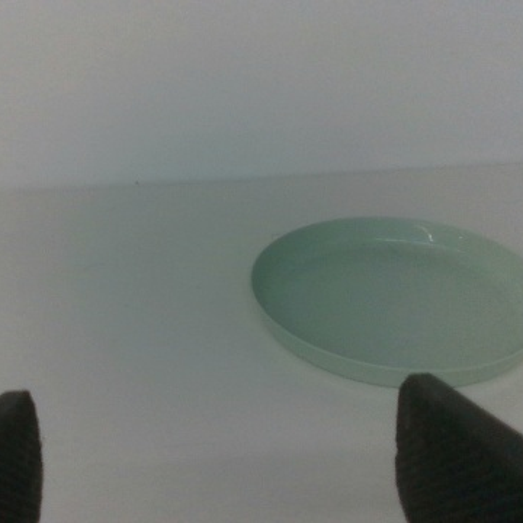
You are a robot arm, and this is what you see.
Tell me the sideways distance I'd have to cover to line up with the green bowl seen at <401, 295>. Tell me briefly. Close to 5.1 inches right.
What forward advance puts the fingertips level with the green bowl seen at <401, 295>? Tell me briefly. 11.7 inches more.
